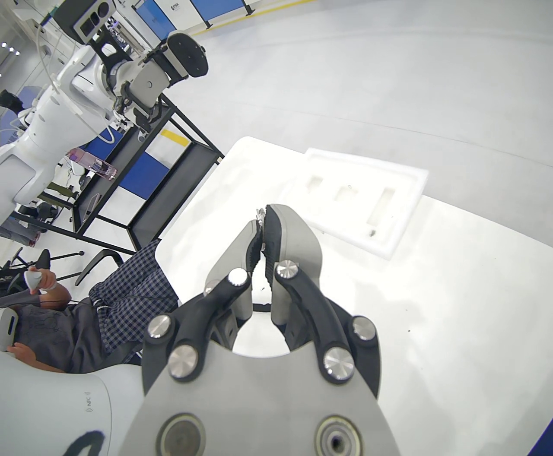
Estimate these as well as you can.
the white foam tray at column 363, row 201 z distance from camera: 47 cm.
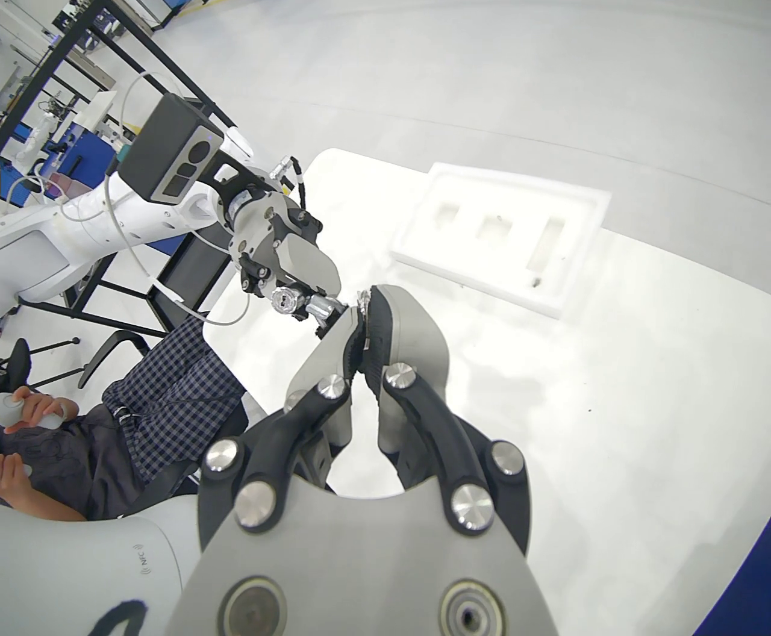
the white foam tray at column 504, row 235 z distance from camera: 47 cm.
